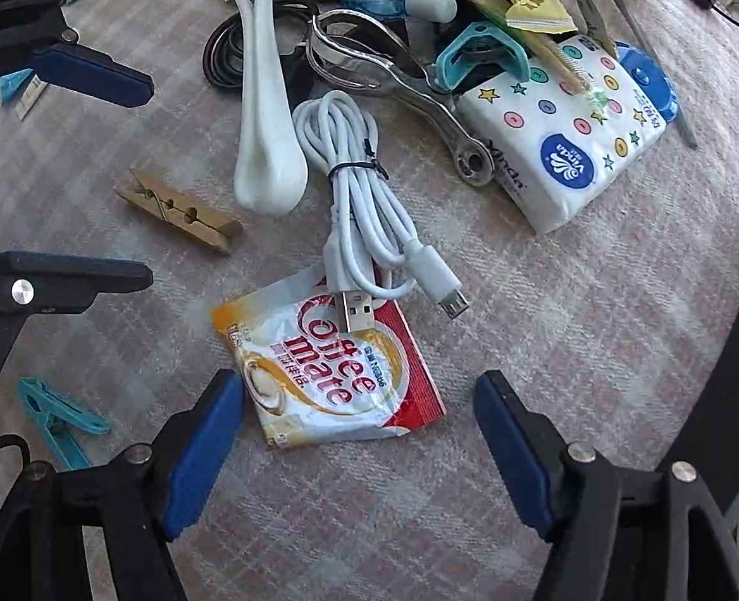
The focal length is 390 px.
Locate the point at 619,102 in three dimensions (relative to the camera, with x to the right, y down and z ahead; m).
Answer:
(0.089, -0.068, 0.103)

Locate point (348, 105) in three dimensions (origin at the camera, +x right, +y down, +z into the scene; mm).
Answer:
(-7, -65, 119)

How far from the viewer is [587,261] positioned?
0.123 m

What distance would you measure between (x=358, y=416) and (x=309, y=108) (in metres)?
0.100

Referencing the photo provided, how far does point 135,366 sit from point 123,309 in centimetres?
2.2

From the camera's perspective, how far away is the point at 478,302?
0.402ft

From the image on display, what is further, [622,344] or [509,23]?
[622,344]

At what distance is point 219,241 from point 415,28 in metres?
0.109

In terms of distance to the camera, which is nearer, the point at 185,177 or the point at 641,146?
the point at 641,146

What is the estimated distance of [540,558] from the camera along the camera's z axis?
0.353 feet

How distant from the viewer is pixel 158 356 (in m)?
0.124

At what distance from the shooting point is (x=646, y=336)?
0.387 feet

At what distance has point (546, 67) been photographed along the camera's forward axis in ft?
0.346

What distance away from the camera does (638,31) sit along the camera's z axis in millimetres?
138

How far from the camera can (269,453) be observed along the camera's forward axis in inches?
4.63

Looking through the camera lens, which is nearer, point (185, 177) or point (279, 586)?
point (279, 586)

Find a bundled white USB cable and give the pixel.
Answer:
(357, 180)

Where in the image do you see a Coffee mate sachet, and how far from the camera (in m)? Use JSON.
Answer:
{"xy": [329, 366], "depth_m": 0.116}

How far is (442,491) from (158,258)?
12.9 centimetres
